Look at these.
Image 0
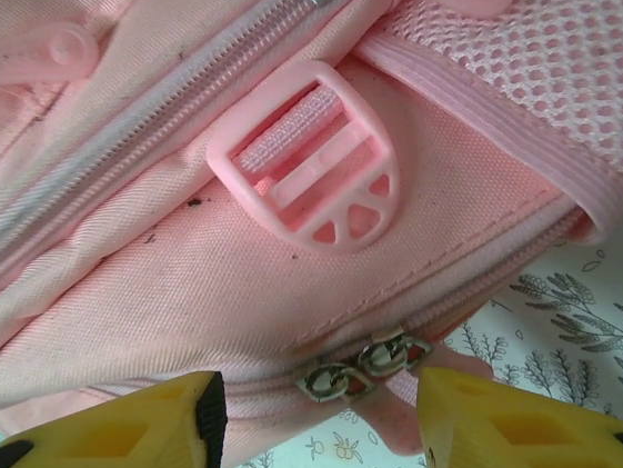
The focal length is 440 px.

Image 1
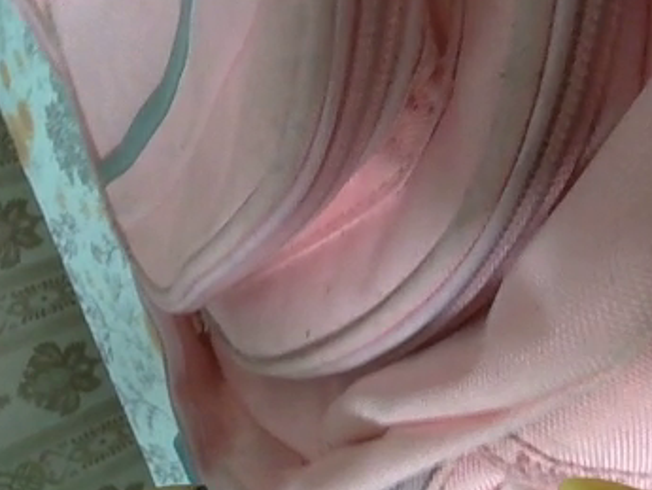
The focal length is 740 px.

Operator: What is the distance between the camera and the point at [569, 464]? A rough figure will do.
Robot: 14 cm.
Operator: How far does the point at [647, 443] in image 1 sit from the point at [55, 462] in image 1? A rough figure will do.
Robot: 63 cm.
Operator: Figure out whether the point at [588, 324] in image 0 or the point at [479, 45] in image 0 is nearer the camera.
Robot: The point at [479, 45] in image 0.
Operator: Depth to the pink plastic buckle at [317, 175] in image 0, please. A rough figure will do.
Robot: 9 cm.
